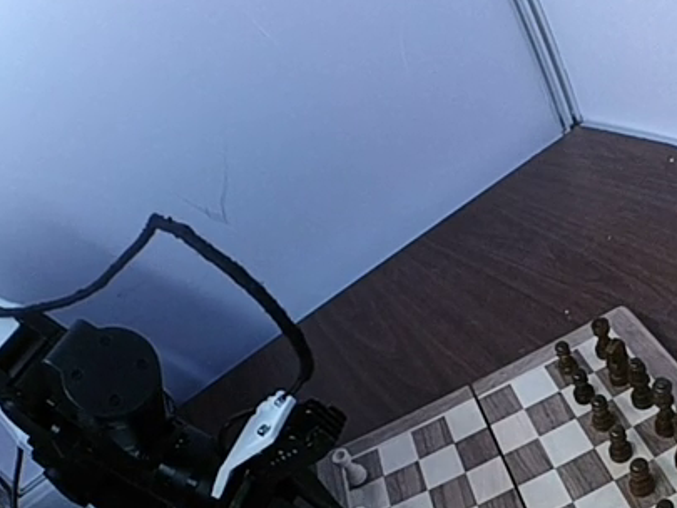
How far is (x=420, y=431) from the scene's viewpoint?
42.4cm

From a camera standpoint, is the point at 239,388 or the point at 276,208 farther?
the point at 276,208

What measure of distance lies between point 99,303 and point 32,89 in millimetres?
275

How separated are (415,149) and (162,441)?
549mm

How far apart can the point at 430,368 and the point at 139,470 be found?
11.26 inches

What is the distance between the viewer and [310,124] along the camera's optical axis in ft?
2.322

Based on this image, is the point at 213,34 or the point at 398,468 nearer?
the point at 398,468

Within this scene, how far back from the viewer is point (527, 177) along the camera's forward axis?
2.352ft

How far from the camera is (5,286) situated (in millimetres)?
626

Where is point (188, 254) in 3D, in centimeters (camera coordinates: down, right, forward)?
(0.0, -18.6, 68.5)

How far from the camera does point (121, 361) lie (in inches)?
11.81

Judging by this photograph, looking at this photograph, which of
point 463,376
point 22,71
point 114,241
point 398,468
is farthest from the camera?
point 114,241

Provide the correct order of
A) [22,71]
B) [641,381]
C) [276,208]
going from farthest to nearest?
[276,208], [22,71], [641,381]

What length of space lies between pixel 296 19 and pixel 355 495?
1.783ft

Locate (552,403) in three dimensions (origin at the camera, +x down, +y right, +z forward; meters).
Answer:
(0.107, 0.154, 0.379)

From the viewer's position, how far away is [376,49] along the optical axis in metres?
0.707

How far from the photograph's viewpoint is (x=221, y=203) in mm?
698

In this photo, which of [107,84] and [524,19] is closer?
[107,84]

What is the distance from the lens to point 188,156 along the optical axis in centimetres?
66.8

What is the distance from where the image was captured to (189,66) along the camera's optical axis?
0.637m

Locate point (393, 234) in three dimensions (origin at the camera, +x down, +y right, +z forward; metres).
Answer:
(-0.027, 0.077, 0.791)

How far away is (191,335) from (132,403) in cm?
44.5

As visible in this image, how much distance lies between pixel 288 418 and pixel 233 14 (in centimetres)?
51.6
